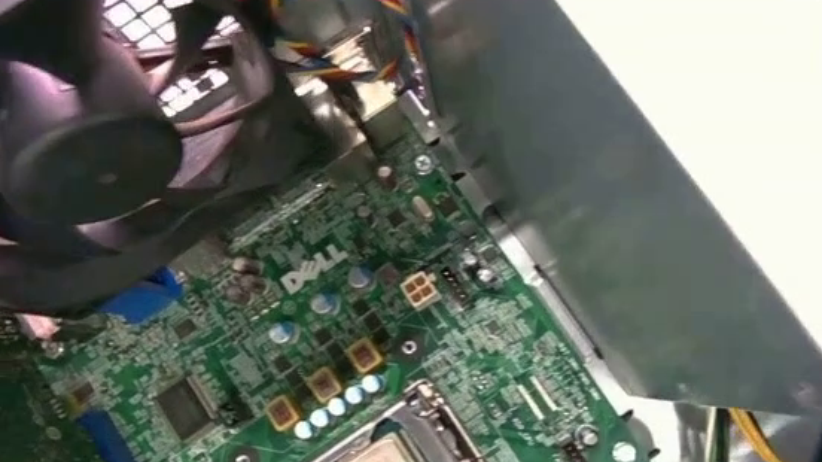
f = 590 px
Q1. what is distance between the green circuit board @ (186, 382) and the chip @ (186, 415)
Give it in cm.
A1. 1.2 centimetres

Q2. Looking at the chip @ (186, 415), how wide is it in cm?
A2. 1.5 centimetres

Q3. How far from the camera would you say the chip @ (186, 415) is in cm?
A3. 22.0 centimetres

